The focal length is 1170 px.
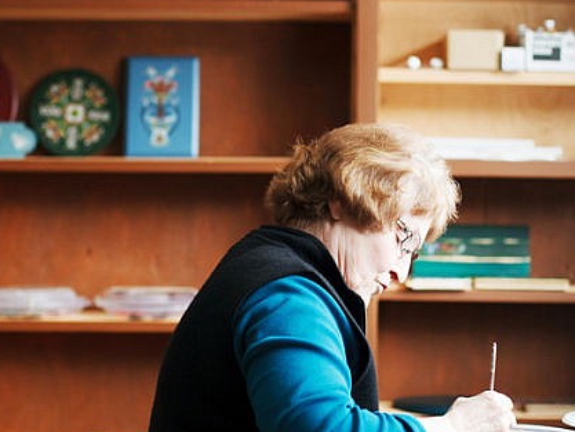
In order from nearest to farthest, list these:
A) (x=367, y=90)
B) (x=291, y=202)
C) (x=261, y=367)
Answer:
1. (x=261, y=367)
2. (x=291, y=202)
3. (x=367, y=90)

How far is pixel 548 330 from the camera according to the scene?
11.7 ft

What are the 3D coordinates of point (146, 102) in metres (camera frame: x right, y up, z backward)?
(-0.42, 0.34, -3.48)

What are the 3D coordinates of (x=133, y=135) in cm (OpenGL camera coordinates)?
(-46, 24, -346)

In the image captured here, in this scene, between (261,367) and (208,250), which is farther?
(208,250)

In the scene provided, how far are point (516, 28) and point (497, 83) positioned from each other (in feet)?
0.98

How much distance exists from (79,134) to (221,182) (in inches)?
17.7

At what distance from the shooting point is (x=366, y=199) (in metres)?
1.82

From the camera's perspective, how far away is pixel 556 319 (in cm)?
356

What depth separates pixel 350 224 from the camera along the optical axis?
1855 millimetres

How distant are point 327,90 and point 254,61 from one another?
239 mm

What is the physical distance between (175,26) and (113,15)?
246 millimetres

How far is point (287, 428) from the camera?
4.88 feet

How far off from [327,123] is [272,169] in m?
0.36

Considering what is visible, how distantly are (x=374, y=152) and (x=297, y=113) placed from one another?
1.71 meters

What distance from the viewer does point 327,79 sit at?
11.6 ft

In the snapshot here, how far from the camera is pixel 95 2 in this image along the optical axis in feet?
10.8

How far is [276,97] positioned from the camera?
11.6ft

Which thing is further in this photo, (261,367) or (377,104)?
(377,104)

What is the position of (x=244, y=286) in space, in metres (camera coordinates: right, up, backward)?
(-0.06, -0.10, -1.65)

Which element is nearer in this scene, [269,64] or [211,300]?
[211,300]

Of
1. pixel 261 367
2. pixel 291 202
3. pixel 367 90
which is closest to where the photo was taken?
pixel 261 367

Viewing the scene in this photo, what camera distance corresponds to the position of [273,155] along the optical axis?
3.55m
